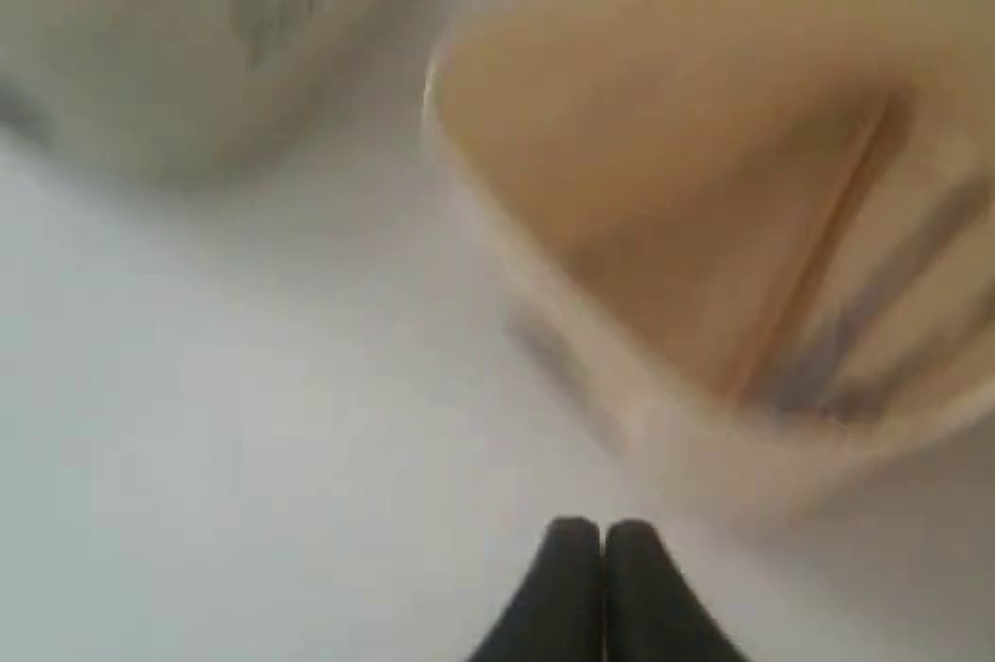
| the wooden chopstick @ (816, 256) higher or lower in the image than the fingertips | Higher. |
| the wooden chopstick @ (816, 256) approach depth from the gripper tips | 11 inches. |
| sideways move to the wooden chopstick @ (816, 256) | 4 inches right. |
